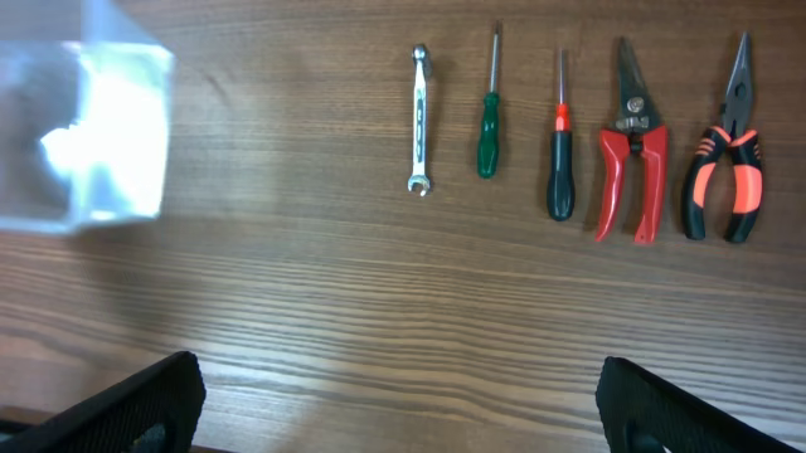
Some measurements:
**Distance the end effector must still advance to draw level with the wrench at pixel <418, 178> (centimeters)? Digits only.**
28.9

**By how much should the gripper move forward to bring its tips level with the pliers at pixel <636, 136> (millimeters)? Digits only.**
268

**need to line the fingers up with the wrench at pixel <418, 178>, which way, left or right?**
right

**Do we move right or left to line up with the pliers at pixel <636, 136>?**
right

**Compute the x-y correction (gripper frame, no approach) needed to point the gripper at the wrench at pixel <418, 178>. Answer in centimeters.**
right: 1.6, down: 4.6

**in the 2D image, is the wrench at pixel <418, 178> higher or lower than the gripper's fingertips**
higher

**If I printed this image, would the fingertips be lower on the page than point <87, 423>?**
no

